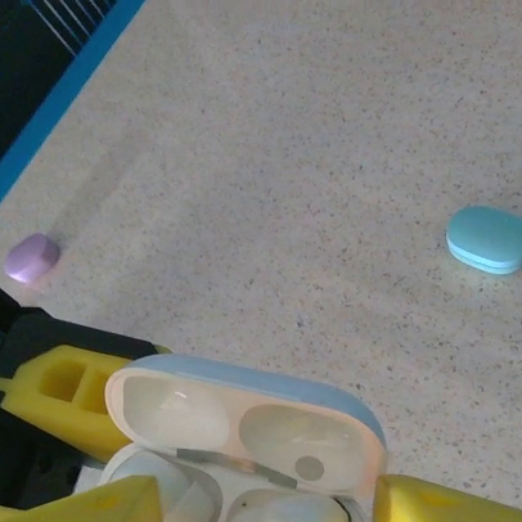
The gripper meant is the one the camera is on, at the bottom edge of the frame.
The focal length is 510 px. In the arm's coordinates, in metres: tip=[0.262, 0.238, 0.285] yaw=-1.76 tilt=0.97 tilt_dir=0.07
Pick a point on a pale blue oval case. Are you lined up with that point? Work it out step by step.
Pale blue oval case: at (490, 238)
Spot straight below the gripper: (273, 502)
Error right in the image ≈ 0.080 m
Error up in the image ≈ 0.194 m
Image right, in the arm's axes = (cos(yaw), sin(yaw)) = (cos(-1.76), sin(-1.76)) = (-0.188, -0.982)
Image up, in the arm's axes = (-sin(yaw), cos(yaw)) = (0.982, -0.188)
Move = error right × image right + error up × image up = 0.080 × (-0.188, -0.982) + 0.194 × (0.982, -0.188) = (0.175, -0.115) m
Goal = tip + move = (0.262, 0.238) + (0.175, -0.115) = (0.437, 0.123) m
Length of the move = √(0.175² + (-0.115)²) = 0.209 m
Lined up (within 0.02 m)? 0.209 ≥ 0.02, so no
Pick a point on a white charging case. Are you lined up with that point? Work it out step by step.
White charging case: at (259, 436)
Spot straight below the gripper: (273, 502)
Error right in the image ≈ -0.001 m
Error up in the image ≈ 0.012 m
Image right, in the arm's axes = (cos(yaw), sin(yaw)) = (cos(-1.76), sin(-1.76)) = (-0.188, -0.982)
Image up, in the arm's axes = (-sin(yaw), cos(yaw)) = (0.982, -0.188)
Move = error right × image right + error up × image up = -0.001 × (-0.188, -0.982) + 0.012 × (0.982, -0.188) = (0.012, -0.001) m
Goal = tip + move = (0.262, 0.238) + (0.012, -0.001) = (0.274, 0.237) m
Length of the move = √(0.012² + (-0.001)²) = 0.012 m
Lined up (within 0.02 m)? 0.012 < 0.02, so yes
